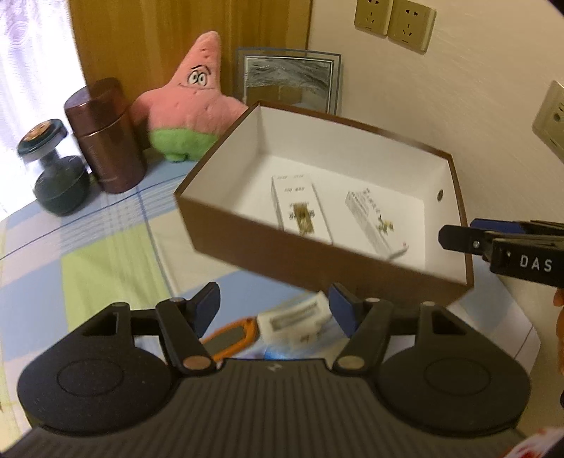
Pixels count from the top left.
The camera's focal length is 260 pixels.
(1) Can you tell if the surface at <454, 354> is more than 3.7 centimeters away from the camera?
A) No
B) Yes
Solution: B) Yes
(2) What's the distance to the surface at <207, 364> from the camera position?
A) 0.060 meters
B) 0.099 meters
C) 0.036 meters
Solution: A) 0.060 meters
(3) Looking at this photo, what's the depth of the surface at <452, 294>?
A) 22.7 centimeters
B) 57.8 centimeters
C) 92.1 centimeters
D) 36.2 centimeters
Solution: A) 22.7 centimeters
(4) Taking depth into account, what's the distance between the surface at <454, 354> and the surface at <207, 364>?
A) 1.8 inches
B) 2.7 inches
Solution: B) 2.7 inches
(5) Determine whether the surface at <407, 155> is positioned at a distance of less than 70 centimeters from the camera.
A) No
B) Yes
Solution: B) Yes
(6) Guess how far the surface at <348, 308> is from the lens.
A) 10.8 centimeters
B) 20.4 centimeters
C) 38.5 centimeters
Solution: A) 10.8 centimeters
